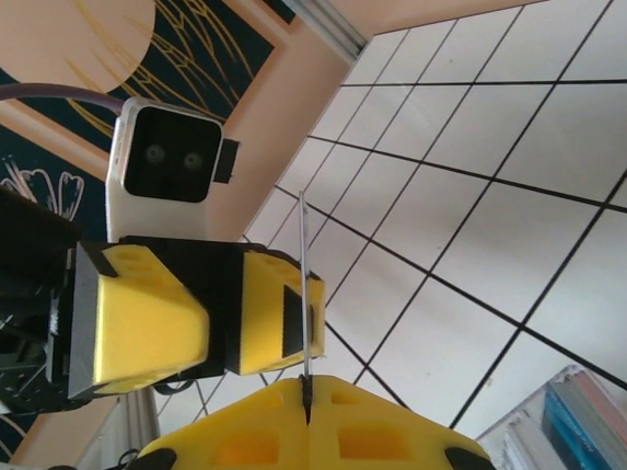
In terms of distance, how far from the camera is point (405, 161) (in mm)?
494

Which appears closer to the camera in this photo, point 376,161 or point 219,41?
point 376,161

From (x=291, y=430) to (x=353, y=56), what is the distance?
0.809 m

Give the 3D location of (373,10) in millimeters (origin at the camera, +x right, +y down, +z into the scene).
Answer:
(92, -343, 666)

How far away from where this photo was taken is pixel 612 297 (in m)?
0.268

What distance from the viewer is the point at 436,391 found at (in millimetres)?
325

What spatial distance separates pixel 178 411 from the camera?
23.91 inches

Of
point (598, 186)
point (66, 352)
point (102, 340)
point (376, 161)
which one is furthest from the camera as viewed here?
point (376, 161)

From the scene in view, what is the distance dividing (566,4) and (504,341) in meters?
0.333

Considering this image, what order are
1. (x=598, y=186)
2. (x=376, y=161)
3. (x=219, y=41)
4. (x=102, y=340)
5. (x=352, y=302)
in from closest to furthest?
(x=102, y=340) → (x=598, y=186) → (x=352, y=302) → (x=376, y=161) → (x=219, y=41)

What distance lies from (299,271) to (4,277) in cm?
16.1

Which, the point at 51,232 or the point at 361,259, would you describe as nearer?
the point at 51,232

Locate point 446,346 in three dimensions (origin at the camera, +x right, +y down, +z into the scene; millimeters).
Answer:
(104, 87, 337)

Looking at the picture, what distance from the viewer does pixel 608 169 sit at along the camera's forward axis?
31.0 cm

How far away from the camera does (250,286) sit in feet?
0.636

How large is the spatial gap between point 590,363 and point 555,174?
0.487 ft

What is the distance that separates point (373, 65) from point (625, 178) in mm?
452

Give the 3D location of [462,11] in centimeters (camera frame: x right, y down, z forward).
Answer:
(18.5, -27.8, 54.5)

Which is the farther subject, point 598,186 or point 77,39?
point 77,39

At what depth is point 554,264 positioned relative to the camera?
306 millimetres

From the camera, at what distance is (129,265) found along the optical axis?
142 mm

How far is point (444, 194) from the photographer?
0.420 metres

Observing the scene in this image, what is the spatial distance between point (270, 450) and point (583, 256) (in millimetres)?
293
